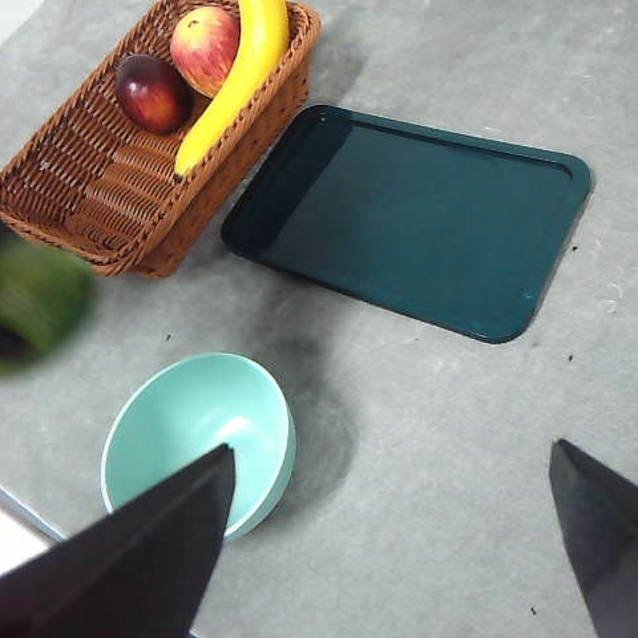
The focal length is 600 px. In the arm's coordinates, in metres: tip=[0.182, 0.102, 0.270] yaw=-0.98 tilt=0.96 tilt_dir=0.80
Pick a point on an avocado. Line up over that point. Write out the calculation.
Avocado: at (23, 299)
Going straight down, the gripper lands at: (515, 607)
Error right in the image ≈ -0.151 m
Error up in the image ≈ 0.083 m
Image right, in the arm's axes = (cos(yaw), sin(yaw)) = (cos(-0.98), sin(-0.98)) = (0.557, -0.830)
Image up, in the arm's axes = (-sin(yaw), cos(yaw)) = (0.830, 0.557)
Move = error right × image right + error up × image up = -0.151 × (0.557, -0.830) + 0.083 × (0.830, 0.557) = (-0.015, 0.172) m
Target = tip + move = (0.182, 0.102) + (-0.015, 0.172) = (0.167, 0.274) m
Distance to move = √((-0.015)² + 0.172²) = 0.173 m
Lined up to begin with (within 0.02 m)? 0.173 ≥ 0.02, so no
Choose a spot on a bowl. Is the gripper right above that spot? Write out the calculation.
Bowl: at (197, 425)
Going straight down, the gripper lands at: (515, 607)
Error right in the image ≈ -0.206 m
Error up in the image ≈ 0.117 m
Image right, in the arm's axes = (cos(yaw), sin(yaw)) = (cos(-0.98), sin(-0.98)) = (0.557, -0.830)
Image up, in the arm's axes = (-sin(yaw), cos(yaw)) = (0.830, 0.557)
Move = error right × image right + error up × image up = -0.206 × (0.557, -0.830) + 0.117 × (0.830, 0.557) = (-0.018, 0.236) m
Target = tip + move = (0.182, 0.102) + (-0.018, 0.236) = (0.164, 0.338) m
Distance to move = √((-0.018)² + 0.236²) = 0.237 m
Lined up (within 0.02 m)? 0.237 ≥ 0.02, so no
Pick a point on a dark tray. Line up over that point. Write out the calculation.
Dark tray: at (408, 219)
Going straight down, the gripper lands at: (515, 607)
Error right in the image ≈ -0.052 m
Error up in the image ≈ 0.270 m
Image right, in the arm's axes = (cos(yaw), sin(yaw)) = (cos(-0.98), sin(-0.98)) = (0.557, -0.830)
Image up, in the arm's axes = (-sin(yaw), cos(yaw)) = (0.830, 0.557)
Move = error right × image right + error up × image up = -0.052 × (0.557, -0.830) + 0.270 × (0.830, 0.557) = (0.195, 0.194) m
Target = tip + move = (0.182, 0.102) + (0.195, 0.194) = (0.377, 0.296) m
Distance to move = √(0.195² + 0.194²) = 0.275 m
Lined up to begin with (within 0.02 m)? 0.275 ≥ 0.02, so no
